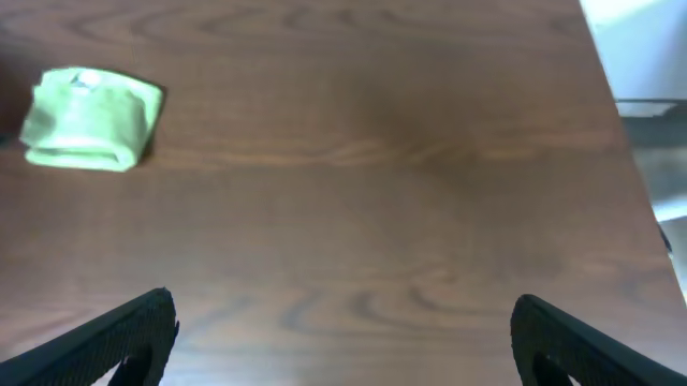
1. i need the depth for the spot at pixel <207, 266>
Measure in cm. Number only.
45.2
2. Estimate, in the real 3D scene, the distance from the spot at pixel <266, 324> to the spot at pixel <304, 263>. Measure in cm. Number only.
8.9
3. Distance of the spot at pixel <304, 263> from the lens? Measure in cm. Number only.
46.5
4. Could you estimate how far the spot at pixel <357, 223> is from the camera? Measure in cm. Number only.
48.7
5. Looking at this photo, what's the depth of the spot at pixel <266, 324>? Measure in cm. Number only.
43.9
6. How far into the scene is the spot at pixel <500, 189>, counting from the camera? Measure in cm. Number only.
52.2
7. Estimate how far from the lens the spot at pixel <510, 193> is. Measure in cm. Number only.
52.2
